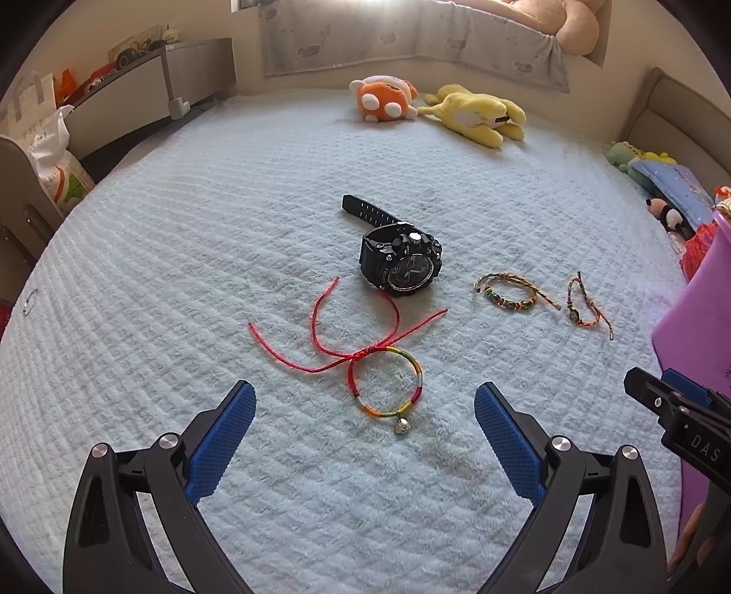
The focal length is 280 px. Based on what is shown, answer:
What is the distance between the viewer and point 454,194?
327mm

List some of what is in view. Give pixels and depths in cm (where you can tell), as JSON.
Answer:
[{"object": "red-string bracelet", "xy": [386, 382]}, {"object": "bed", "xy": [183, 256], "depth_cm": 24.6}, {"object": "black watch", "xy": [400, 263], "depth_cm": 21.1}]

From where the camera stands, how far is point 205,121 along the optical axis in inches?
21.71

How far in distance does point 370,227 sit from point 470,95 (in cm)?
44.4

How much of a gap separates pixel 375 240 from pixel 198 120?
2.495 ft

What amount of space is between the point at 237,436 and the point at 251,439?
0.075 metres

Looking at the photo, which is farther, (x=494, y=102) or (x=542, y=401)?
(x=494, y=102)

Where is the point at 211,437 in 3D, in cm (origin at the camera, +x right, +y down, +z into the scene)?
(-5.0, 4.2, 7.3)

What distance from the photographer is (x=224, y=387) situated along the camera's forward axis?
174 mm

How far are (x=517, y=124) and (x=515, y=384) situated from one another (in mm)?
668

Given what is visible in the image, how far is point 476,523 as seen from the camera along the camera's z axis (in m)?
0.123

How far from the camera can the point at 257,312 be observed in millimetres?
211

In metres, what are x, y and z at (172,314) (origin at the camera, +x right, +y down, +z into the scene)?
(-0.172, 0.007, 0.206)

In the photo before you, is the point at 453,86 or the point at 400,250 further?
the point at 453,86

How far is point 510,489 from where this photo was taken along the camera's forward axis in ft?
0.442

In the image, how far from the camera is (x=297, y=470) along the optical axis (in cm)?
14.6

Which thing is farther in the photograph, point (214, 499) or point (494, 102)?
point (494, 102)

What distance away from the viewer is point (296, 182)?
32.3 centimetres
